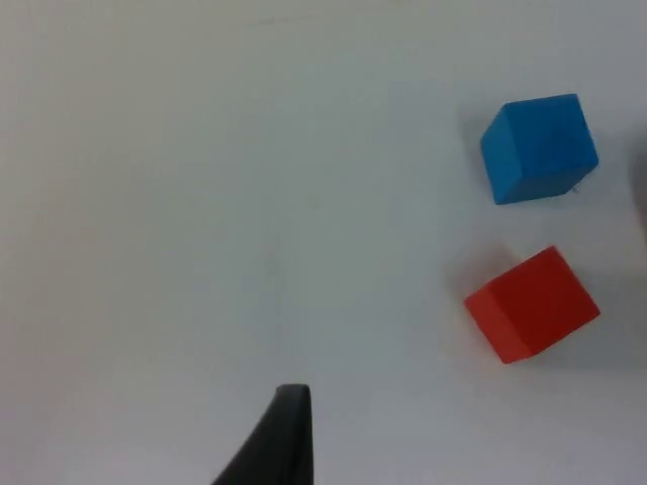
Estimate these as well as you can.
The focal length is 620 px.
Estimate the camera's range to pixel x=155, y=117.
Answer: 16.9 inches
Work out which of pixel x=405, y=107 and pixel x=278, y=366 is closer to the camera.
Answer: pixel x=278, y=366
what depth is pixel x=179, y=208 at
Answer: 16.1 inches
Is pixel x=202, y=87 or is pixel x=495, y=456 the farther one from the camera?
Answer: pixel x=202, y=87
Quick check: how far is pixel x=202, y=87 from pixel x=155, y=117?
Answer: 1.6 inches
